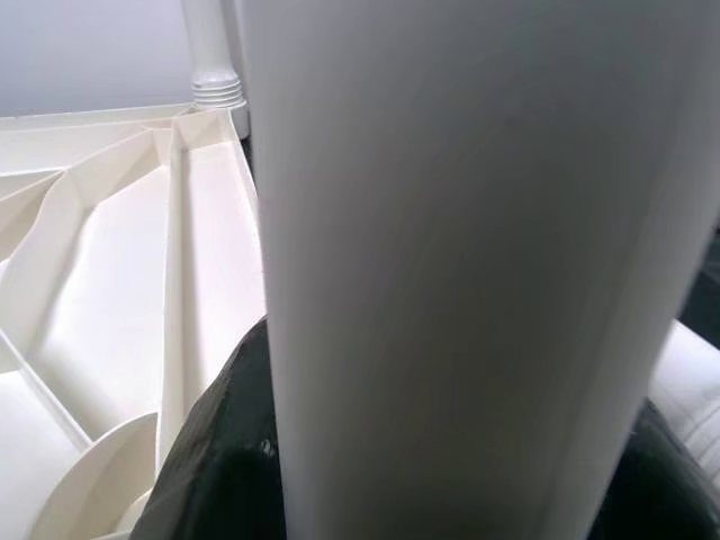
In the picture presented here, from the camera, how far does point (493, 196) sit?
4.7 cm

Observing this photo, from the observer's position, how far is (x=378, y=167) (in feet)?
0.159

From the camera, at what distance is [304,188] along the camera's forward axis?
52 mm

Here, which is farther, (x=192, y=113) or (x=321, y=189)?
(x=192, y=113)

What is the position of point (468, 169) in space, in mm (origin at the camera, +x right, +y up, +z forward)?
(11, 10, 47)

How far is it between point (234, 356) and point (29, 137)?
13.69 inches

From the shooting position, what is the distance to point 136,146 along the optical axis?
34.3 cm

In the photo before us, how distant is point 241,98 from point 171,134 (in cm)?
8.7

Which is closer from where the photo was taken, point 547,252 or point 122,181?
point 547,252

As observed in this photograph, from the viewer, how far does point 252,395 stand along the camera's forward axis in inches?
2.41

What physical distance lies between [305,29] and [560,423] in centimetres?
5.6

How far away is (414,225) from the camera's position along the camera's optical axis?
0.050 m

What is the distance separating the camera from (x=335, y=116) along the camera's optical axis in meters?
0.048

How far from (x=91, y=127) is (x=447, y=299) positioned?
1.222 ft

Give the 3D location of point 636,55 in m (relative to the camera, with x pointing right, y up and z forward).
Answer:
(0.026, 0.019, 0.042)

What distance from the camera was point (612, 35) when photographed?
4.1 cm

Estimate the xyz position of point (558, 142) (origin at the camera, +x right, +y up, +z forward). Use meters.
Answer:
(0.020, 0.012, 0.045)

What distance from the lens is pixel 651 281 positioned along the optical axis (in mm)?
61

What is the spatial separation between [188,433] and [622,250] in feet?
0.196

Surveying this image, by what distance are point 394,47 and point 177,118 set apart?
36.3 centimetres

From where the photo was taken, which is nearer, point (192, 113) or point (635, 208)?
point (635, 208)
